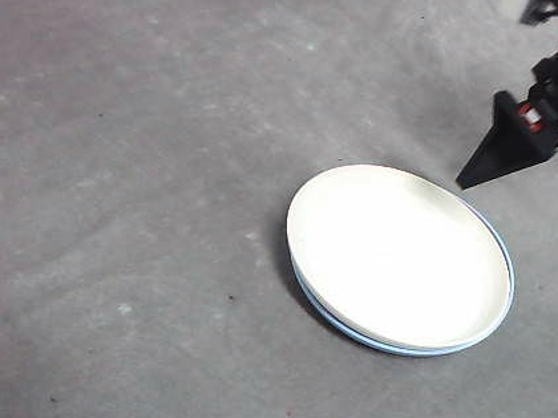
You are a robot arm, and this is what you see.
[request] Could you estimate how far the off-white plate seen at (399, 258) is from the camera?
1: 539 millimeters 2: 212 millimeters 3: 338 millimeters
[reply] 1
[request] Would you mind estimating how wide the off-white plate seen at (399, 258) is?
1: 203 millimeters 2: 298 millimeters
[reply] 1
